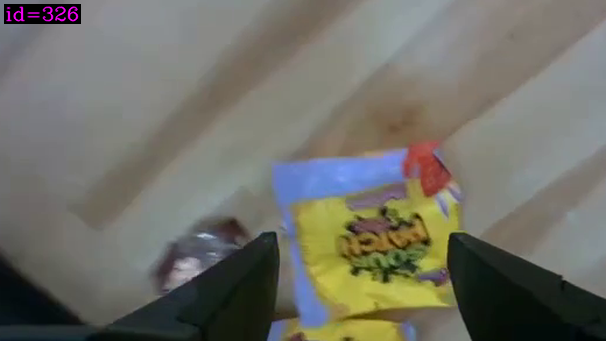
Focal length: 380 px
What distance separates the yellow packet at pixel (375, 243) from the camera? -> 16.3cm.
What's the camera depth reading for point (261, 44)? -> 15.1cm.
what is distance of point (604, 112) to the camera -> 14.6cm.
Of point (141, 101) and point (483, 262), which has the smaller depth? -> Point (483, 262).
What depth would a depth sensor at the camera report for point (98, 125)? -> 16.8cm.
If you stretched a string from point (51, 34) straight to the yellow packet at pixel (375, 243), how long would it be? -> 15.7cm.
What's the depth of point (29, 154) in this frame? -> 17.5cm.
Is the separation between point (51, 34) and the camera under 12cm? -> No.
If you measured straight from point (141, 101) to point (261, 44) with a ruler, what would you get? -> 5.6cm.
